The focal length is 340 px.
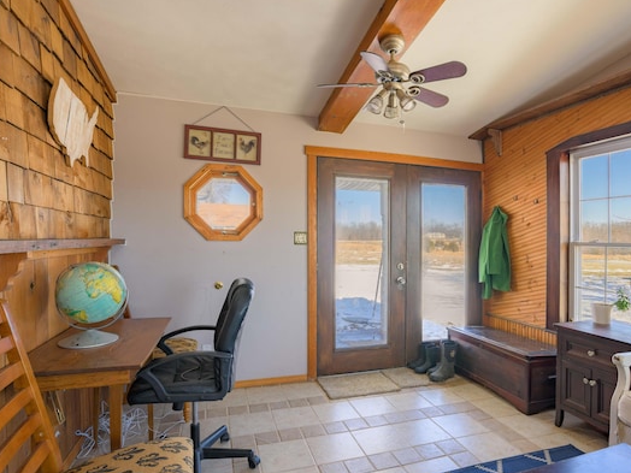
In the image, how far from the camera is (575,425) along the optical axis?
238cm

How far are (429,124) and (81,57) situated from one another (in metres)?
2.93

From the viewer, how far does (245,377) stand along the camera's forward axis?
10.0 feet

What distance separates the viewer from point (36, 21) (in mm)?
1621

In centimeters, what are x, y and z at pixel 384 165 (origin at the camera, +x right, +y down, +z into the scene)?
(70, -72, 345)

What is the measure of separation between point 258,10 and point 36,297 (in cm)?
196

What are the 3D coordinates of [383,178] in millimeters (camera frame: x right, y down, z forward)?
(694, -586, 3454)

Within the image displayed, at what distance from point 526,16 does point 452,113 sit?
1152 millimetres

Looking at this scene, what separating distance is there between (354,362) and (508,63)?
114 inches

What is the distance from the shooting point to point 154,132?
9.45 ft

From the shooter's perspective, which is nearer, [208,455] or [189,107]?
[208,455]

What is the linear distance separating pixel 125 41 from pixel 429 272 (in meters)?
3.25

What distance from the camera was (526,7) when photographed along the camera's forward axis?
2.07m

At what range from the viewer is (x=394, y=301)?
3451 mm

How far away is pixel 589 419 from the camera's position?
2.19 meters

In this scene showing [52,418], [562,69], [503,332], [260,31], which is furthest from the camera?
[503,332]

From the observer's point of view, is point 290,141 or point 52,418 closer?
point 52,418

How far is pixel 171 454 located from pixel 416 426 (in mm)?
1746

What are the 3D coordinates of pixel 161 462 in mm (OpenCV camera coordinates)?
(-570, 843, 1262)

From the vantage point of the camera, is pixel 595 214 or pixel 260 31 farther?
pixel 595 214

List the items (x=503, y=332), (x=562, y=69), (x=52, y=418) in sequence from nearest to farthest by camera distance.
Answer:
(x=52, y=418) < (x=562, y=69) < (x=503, y=332)

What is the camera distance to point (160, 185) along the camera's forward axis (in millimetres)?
2881

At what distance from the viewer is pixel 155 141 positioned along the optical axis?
2886 mm
